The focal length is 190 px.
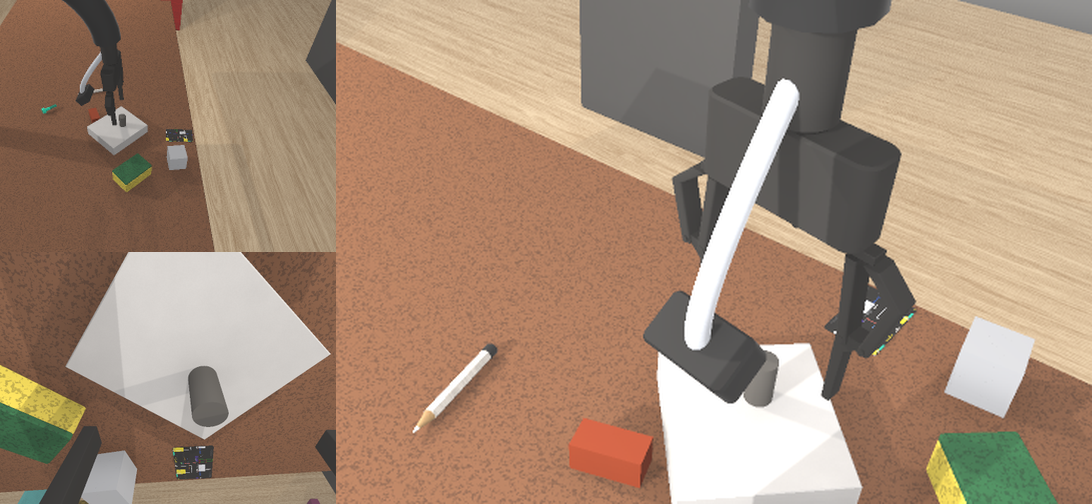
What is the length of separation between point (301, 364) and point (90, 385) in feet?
0.594

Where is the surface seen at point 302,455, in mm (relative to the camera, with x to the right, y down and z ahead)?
(184, 106, 260)

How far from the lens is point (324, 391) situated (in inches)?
7.55

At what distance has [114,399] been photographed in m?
0.203

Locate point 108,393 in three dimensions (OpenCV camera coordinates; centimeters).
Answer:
(-6.1, 1.6, 19.8)

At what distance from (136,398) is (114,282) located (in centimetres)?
8.6

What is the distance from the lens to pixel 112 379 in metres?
0.146

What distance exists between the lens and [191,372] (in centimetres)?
13.9

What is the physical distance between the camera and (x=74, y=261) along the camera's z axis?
0.421 ft

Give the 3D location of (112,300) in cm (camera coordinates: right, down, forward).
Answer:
(-3.2, -4.4, 11.1)

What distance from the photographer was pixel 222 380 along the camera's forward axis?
0.144 m

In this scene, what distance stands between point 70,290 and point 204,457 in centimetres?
24.3

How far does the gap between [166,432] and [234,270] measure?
0.185 meters

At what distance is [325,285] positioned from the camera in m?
0.133

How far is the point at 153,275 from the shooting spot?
10.3 centimetres

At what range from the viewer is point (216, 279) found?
0.339 ft
